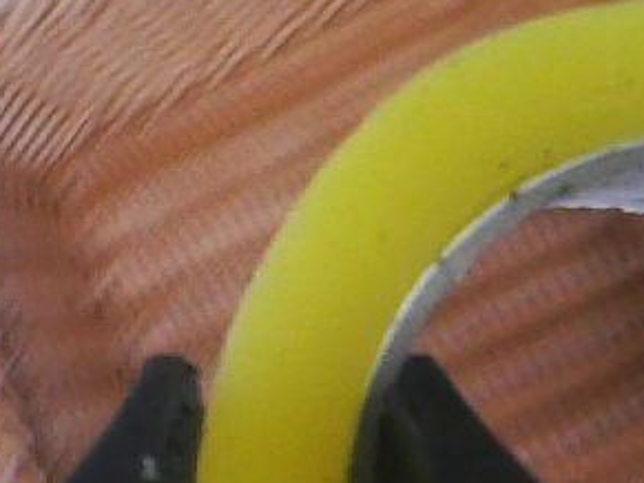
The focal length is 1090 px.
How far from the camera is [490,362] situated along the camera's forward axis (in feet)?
1.10

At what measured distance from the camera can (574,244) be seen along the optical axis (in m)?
0.34

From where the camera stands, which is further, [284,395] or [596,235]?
[596,235]

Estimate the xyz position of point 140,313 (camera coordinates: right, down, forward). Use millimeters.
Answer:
(-60, 24, 360)

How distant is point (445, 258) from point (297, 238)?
0.56 inches

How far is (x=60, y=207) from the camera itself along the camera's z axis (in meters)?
0.37

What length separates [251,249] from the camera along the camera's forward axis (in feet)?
1.17

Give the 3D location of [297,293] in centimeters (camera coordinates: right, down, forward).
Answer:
(-0.2, 0.5, 10.3)

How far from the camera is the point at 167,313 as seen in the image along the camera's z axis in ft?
1.18

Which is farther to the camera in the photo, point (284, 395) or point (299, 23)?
point (299, 23)

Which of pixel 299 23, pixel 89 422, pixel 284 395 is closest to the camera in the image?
pixel 284 395

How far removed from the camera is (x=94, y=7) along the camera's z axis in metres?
0.33

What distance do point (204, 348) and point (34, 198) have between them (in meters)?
0.08

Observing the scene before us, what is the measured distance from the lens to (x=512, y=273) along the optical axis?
340mm

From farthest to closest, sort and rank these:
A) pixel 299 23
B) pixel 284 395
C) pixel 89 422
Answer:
1. pixel 299 23
2. pixel 89 422
3. pixel 284 395

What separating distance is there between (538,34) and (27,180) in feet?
0.92

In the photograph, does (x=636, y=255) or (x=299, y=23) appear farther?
(x=299, y=23)

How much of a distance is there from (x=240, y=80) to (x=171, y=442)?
0.29 meters

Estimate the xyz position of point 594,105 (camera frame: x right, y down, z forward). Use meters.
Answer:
(0.026, -0.013, 0.105)

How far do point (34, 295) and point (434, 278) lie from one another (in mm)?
255

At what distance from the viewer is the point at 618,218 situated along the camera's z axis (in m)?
0.34

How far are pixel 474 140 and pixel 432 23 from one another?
10.52 inches

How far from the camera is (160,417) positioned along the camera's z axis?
3.91 inches
